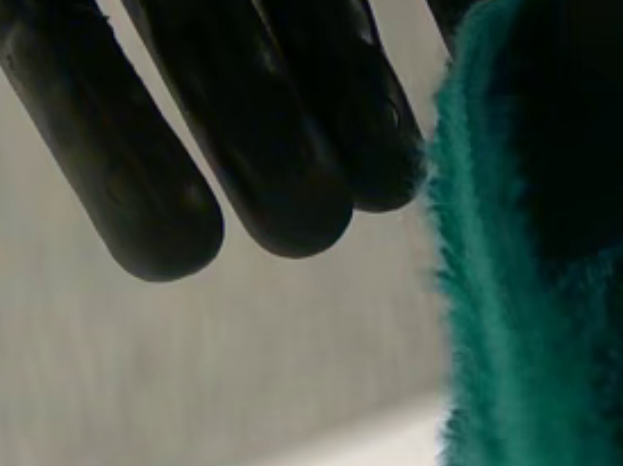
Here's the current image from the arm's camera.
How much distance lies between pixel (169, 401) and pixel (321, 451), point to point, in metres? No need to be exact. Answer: 0.11 m
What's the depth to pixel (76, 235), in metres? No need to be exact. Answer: 0.58 m
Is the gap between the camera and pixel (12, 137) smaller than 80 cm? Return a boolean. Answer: True
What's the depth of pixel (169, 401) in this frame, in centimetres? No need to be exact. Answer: 60 cm
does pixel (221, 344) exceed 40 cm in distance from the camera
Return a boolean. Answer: True
